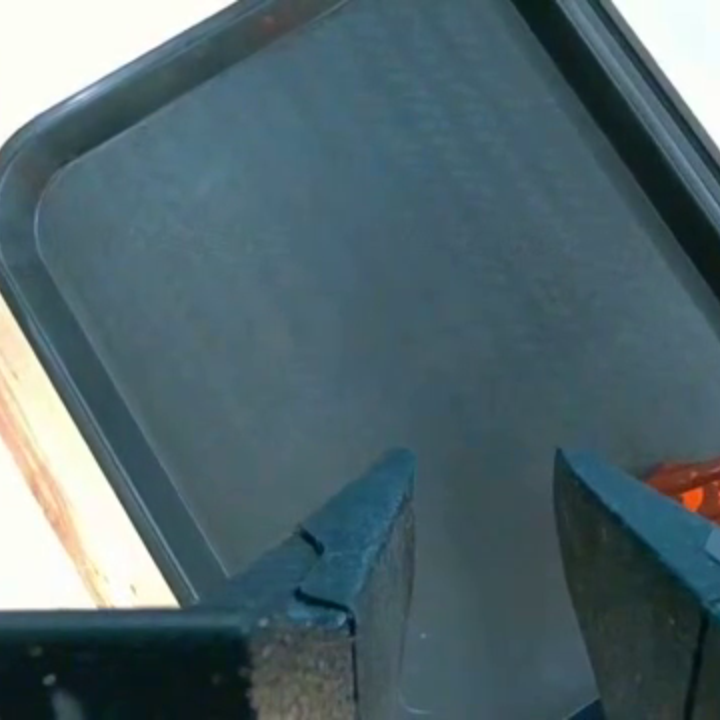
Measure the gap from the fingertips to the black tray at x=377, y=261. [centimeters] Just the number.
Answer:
28.2
